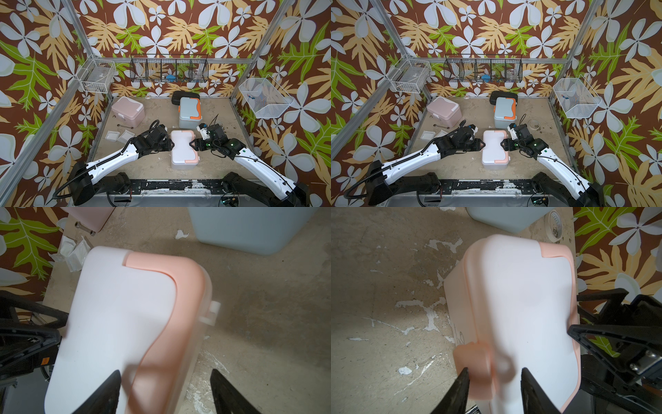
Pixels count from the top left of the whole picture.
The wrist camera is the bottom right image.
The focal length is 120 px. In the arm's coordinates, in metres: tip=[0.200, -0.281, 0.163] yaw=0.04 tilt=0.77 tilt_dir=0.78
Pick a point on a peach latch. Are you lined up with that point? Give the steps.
Peach latch: at (472, 364)
Spot straight below the gripper: (495, 374)
Offset right in the picture ≈ -0.018 m
Offset up in the picture ≈ 0.010 m
Picture right, in the arm's axes = (cos(yaw), sin(yaw)) = (cos(0.04), sin(0.04)) = (0.999, 0.040)
Picture up, in the arm's axes = (-sin(yaw), cos(yaw)) = (-0.040, 0.999)
Move = offset right · picture right + offset up · picture up = -0.018 · (0.999, 0.040) + 0.010 · (-0.040, 0.999) = (-0.018, 0.009) m
Target = tip + move = (0.200, -0.281) + (-0.018, 0.009) = (0.182, -0.272) m
Length of the move = √((-0.018)² + 0.009²) = 0.02012 m
Lined up (within 0.02 m)? 0.02012 ≥ 0.02, so no
